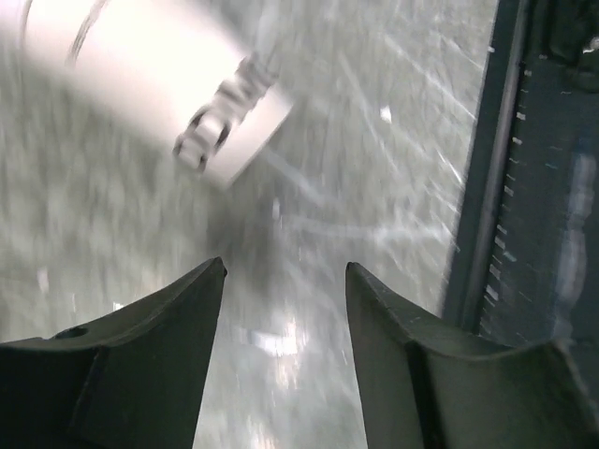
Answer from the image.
[request] whats closer to the camera point (x=137, y=77) or point (x=345, y=35)
[reply] It's point (x=137, y=77).
[request] i need the depth for point (x=394, y=198)
[reply] Roughly 26.1 centimetres.
[request] Between point (x=200, y=116) and point (x=18, y=165), which is nearer the lens?
[reply] Closer: point (x=200, y=116)
[request] What distance separates point (x=88, y=413) from the camera?
[reply] Roughly 6.1 centimetres.
[request] If I'm looking through this camera, how far away is point (x=476, y=199)?
[reply] Close to 27.8 centimetres.
